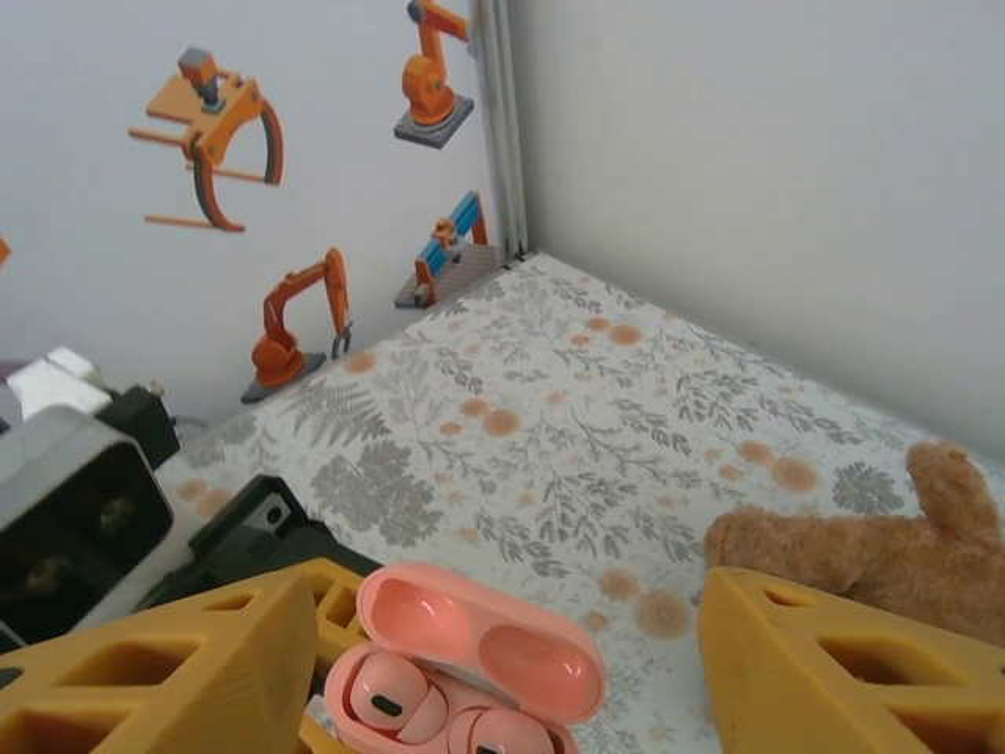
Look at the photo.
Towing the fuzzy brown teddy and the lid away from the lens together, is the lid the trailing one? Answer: yes
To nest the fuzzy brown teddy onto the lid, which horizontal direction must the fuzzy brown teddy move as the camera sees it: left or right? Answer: left
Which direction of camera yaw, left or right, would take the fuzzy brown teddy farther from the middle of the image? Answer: left
